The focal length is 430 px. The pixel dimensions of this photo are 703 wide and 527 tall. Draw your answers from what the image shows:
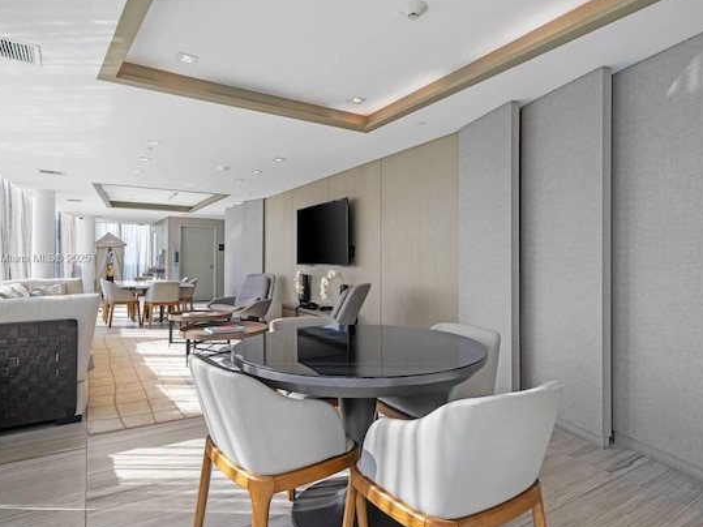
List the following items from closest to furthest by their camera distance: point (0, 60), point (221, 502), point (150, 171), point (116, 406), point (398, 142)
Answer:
1. point (221, 502)
2. point (0, 60)
3. point (116, 406)
4. point (398, 142)
5. point (150, 171)

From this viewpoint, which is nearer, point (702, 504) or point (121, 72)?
point (702, 504)

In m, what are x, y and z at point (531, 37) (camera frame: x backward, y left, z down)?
(-2.66, -1.12, -1.41)

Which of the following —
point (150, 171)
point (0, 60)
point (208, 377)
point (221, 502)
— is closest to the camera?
point (208, 377)

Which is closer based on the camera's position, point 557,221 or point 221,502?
point 221,502

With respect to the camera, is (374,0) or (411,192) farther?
(411,192)

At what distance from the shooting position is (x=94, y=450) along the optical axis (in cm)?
265

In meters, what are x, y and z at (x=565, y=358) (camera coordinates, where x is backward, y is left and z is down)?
(-3.08, -1.52, 0.67)

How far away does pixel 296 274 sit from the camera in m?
7.19

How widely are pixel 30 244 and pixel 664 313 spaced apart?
9257mm

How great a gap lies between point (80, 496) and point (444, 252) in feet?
11.3

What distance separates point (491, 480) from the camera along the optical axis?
124cm

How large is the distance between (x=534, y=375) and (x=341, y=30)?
9.38 feet

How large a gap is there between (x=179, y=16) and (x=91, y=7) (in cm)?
48

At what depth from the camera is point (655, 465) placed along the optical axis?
256cm

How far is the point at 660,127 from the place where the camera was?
8.51 ft

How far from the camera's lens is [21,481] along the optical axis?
2271mm

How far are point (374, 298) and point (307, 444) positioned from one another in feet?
13.2

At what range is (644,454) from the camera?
266 centimetres

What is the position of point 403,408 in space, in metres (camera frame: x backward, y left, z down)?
(-2.18, -0.26, 0.74)

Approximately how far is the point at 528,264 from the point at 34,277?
789cm

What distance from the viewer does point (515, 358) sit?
3410 millimetres

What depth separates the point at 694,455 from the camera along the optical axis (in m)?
2.41
